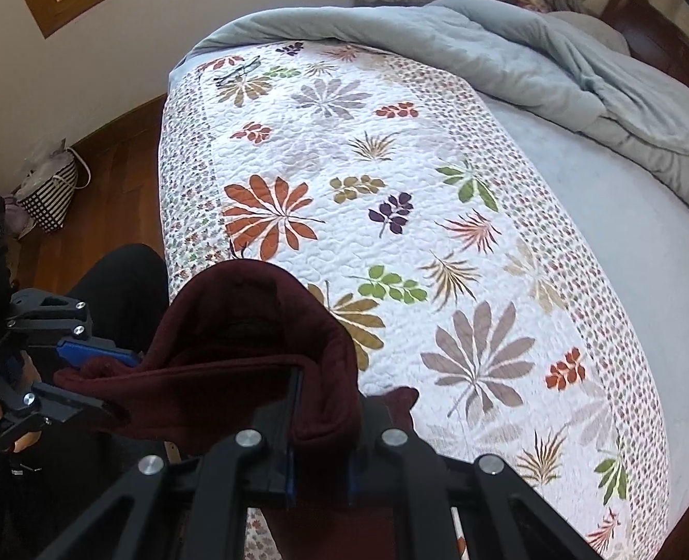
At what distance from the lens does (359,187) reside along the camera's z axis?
0.53 m

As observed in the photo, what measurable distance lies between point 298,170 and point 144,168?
43.48 inches

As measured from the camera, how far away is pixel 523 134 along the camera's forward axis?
24.75 inches

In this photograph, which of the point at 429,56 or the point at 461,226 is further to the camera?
the point at 429,56

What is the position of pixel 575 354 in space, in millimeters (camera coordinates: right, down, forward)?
(380, 112, 406)

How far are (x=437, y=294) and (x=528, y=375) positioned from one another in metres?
0.19

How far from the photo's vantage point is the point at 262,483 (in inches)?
2.47

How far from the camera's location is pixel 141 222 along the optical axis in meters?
1.07

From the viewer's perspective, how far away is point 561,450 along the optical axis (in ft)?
1.11

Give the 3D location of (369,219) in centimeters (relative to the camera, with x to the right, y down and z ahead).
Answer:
(4.1, -9.7, 50.3)

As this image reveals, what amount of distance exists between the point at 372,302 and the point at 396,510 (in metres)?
0.39

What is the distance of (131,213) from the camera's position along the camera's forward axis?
42.78 inches

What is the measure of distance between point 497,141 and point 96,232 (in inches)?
58.12

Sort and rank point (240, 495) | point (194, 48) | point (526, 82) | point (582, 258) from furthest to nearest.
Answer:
point (194, 48)
point (526, 82)
point (582, 258)
point (240, 495)

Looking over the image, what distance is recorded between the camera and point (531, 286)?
0.47m

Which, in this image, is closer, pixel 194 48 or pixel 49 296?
pixel 49 296

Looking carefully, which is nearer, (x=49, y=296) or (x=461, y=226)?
(x=49, y=296)

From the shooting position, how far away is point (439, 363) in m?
0.41

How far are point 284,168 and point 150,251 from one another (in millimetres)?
281

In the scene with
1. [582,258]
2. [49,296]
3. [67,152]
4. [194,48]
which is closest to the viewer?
[49,296]

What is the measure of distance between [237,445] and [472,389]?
0.39 metres

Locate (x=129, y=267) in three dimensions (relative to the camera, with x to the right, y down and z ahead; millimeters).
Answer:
(-357, -27, 442)

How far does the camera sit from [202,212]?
0.49 meters
